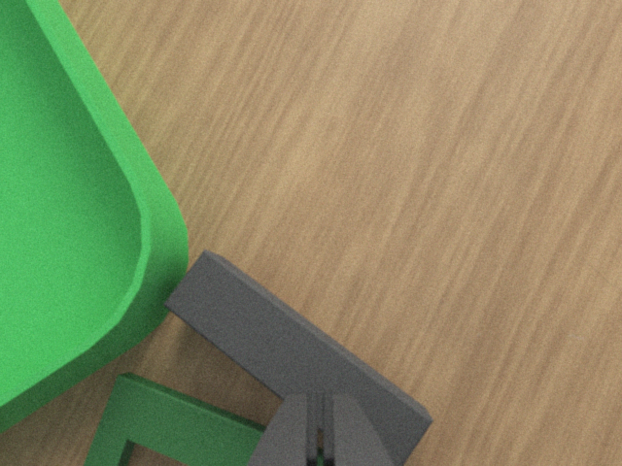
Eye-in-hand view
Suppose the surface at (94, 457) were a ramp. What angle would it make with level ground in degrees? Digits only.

0

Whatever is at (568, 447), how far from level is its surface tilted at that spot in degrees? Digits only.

0

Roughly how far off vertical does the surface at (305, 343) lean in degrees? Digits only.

90

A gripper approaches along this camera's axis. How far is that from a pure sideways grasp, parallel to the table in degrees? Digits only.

78

